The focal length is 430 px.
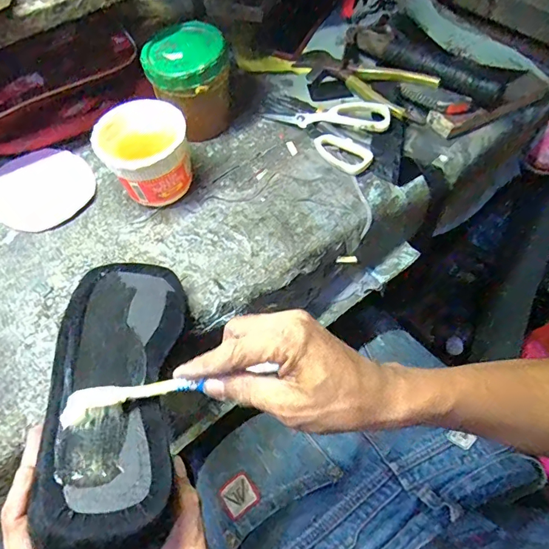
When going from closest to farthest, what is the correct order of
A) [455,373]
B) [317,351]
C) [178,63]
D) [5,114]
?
[317,351] → [455,373] → [178,63] → [5,114]

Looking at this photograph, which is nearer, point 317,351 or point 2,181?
point 317,351

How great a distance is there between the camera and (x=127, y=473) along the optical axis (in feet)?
0.852

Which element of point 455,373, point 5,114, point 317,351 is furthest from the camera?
point 5,114

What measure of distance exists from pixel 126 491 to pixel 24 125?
0.463 metres

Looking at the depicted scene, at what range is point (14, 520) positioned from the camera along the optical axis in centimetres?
23.9

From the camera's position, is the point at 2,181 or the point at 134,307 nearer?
the point at 134,307

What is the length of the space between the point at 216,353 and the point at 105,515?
0.114 m

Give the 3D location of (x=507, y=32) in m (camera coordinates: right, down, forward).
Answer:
(0.393, -0.408, 0.732)

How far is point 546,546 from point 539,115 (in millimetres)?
538

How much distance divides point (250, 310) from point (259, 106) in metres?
0.282

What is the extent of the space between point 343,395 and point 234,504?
0.921ft

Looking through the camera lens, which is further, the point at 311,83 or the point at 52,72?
the point at 311,83

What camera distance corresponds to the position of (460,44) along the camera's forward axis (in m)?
0.654

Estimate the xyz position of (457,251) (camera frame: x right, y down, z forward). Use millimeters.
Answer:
(424, -54, 1004)

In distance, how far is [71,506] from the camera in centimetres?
23.6

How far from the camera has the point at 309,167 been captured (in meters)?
0.527

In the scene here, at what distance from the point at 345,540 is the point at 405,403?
9.83 inches

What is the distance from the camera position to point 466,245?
98.8 centimetres

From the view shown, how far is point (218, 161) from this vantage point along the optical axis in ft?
1.747

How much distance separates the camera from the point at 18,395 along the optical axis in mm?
393

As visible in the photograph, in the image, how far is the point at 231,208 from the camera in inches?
19.59

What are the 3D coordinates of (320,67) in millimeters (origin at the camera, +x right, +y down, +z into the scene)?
(64, -290, 606)
